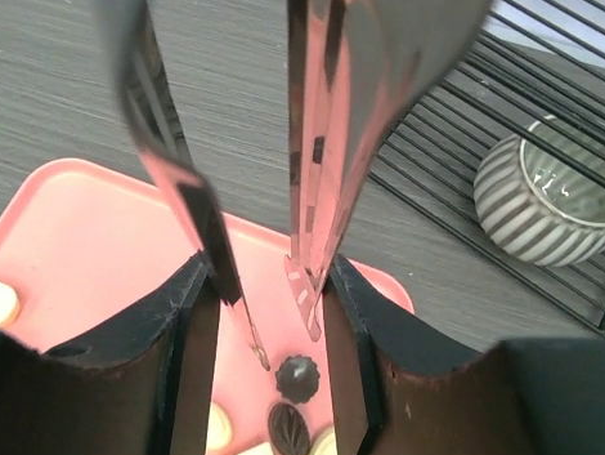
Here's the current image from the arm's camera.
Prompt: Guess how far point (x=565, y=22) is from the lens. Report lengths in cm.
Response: 49.3

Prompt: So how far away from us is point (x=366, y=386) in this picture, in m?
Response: 0.082

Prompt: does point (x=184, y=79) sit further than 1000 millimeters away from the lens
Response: No.

